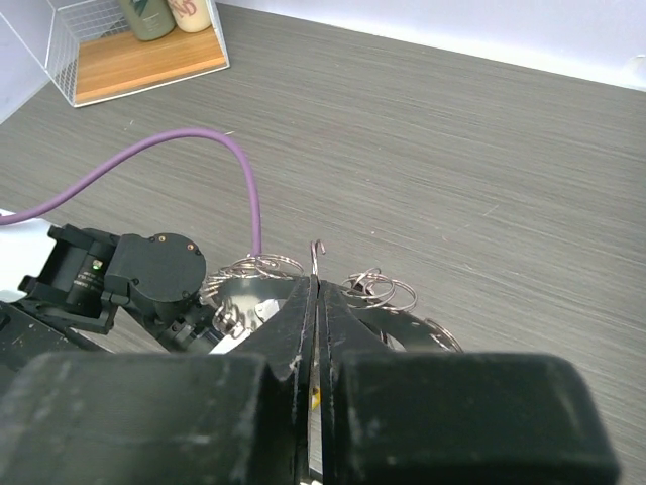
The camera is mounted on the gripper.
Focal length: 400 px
> If I'm looking through this camera, how far away is the spot at (321, 154) in centimeters?
~62.2 cm
> Can you tell how far the spot at (435, 380) is from the camera in centimeters?
~3.3 cm
> Where along the depth axis is the spot at (391, 136), counting from the camera in centimeters?
~62.7 cm
> I want to know how far the spot at (234, 168) is from the camera. Use centimeters.
~62.2 cm
> I'm wondering how far the spot at (234, 168) is from the spot at (321, 154). Use centimeters.
~13.8 cm
> If you stretched a string from the spot at (391, 136) straight to the spot at (109, 129), how long would it be in centimeters?
~49.1 cm
